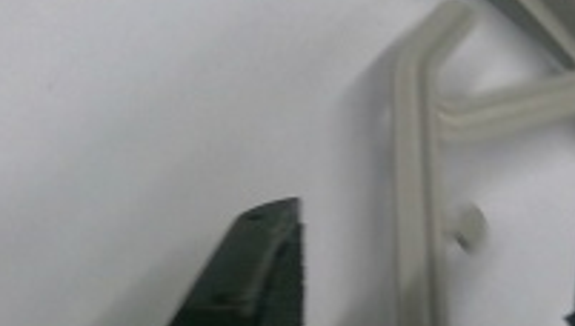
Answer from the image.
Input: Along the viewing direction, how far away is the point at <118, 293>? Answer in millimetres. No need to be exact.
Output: 148 millimetres.
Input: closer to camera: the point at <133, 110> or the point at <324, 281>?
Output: The point at <324, 281>.
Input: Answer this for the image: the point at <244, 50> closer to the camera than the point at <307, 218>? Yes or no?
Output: No.
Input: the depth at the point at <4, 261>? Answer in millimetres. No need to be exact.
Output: 153 millimetres.
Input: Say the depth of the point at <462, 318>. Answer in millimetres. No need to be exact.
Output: 140 millimetres.
